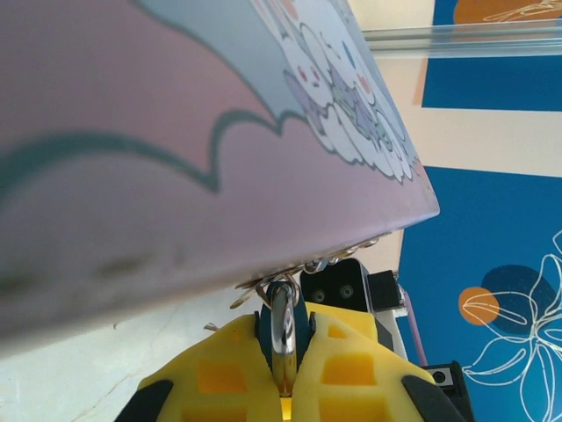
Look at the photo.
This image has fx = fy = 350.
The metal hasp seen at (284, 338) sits 7 centimeters from the camera.
